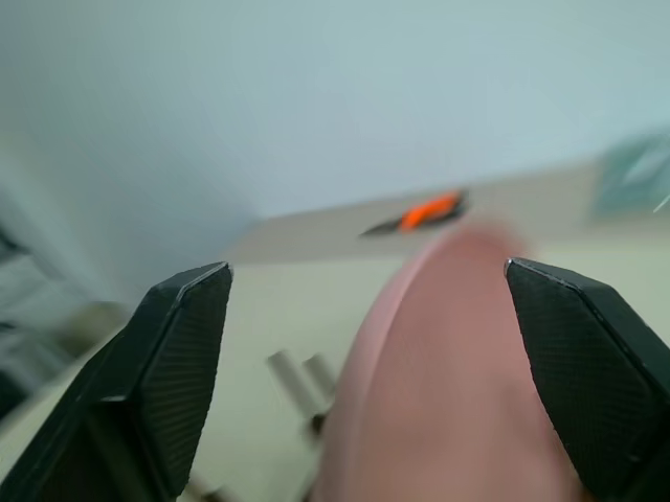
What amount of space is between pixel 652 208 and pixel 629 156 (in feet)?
0.35

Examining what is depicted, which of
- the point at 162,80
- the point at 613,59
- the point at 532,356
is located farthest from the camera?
the point at 162,80

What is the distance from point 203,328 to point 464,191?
579mm

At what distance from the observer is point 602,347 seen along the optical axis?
66 millimetres

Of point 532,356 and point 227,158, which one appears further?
point 227,158

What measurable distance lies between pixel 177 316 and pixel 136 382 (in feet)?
0.04

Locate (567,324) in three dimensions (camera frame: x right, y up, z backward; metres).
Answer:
(0.044, -0.014, -0.075)

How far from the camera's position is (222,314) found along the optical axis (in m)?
0.09

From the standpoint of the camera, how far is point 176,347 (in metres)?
0.07

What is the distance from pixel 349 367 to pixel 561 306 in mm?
56

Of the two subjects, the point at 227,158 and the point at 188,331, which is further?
the point at 227,158

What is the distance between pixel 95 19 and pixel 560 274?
1.01m

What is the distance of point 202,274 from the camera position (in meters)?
0.09

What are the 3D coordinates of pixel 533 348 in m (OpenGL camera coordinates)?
(0.044, -0.021, -0.089)

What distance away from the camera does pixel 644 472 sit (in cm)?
6.1

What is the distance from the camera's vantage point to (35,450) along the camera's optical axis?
0.176ft

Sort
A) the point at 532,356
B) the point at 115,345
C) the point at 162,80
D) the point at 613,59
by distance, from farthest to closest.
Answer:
the point at 162,80, the point at 613,59, the point at 532,356, the point at 115,345

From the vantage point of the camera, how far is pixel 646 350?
0.06 m

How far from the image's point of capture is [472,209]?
21.73 inches

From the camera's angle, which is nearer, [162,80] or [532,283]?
[532,283]

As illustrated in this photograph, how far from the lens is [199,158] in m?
0.90

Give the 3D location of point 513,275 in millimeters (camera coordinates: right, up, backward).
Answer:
(45, -6, -100)
